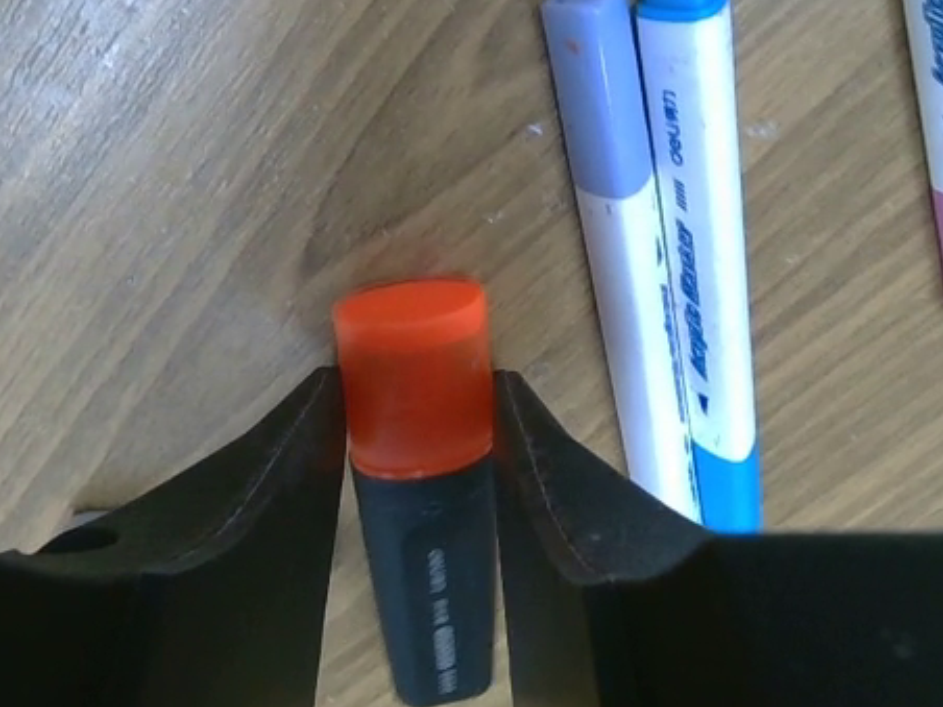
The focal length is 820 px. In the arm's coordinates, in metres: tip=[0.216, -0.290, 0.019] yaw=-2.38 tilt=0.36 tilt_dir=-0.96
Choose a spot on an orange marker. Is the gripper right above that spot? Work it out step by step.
Orange marker: at (412, 338)
Spot straight below the gripper: (416, 388)
Offset right in the picture ~ 0.000 m
Offset up in the picture ~ 0.017 m
Picture right, in the arm's axes = (cos(yaw), sin(yaw)) = (cos(-2.38), sin(-2.38)) = (-0.724, -0.690)
Picture up, in the arm's axes = (-sin(yaw), cos(yaw)) = (0.690, -0.724)
Move = offset right * picture right + offset up * picture up = 0.000 * (-0.724, -0.690) + 0.017 * (0.690, -0.724) = (0.012, -0.012) m
Goal = tip + move = (0.216, -0.290) + (0.012, -0.012) = (0.228, -0.302) m
Length of the move = sqrt(0.012**2 + (-0.012)**2) = 0.017 m
Lined up (within 0.02 m)? 0.017 < 0.02, so yes
